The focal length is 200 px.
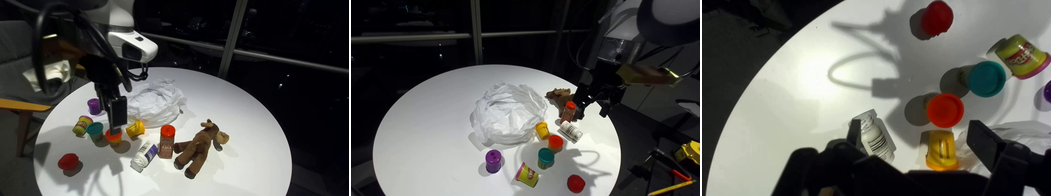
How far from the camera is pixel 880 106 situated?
33.2 centimetres

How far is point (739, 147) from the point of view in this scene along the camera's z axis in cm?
33.4

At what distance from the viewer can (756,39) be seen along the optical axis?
3.351 ft

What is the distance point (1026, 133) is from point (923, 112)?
0.171 metres

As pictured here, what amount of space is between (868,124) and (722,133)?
0.243 meters

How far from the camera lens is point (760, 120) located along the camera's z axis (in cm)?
32.6

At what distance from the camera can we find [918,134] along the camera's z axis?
1.133 feet

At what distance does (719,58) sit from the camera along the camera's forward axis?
1043 millimetres

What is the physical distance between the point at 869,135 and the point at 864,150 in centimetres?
2.5

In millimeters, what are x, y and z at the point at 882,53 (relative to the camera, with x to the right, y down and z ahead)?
(9, -72, 314)

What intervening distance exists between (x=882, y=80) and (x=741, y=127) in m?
0.241

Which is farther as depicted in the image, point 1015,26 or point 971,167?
point 1015,26

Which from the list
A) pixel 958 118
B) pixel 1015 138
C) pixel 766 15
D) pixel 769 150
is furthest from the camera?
pixel 766 15

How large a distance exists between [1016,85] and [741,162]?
1.580 feet

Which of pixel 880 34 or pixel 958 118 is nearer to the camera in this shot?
pixel 958 118

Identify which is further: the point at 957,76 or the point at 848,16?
the point at 957,76

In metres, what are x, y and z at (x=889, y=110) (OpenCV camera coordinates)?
(0.020, 0.019, 0.334)

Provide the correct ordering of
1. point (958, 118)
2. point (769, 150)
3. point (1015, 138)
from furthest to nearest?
point (769, 150) → point (1015, 138) → point (958, 118)

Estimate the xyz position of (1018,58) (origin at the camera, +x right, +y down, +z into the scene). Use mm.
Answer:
(204, -59, 290)

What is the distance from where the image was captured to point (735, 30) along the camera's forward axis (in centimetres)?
101.0

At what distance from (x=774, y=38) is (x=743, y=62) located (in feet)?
0.693

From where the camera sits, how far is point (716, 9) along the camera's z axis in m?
0.990

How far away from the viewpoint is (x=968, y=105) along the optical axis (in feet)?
1.114
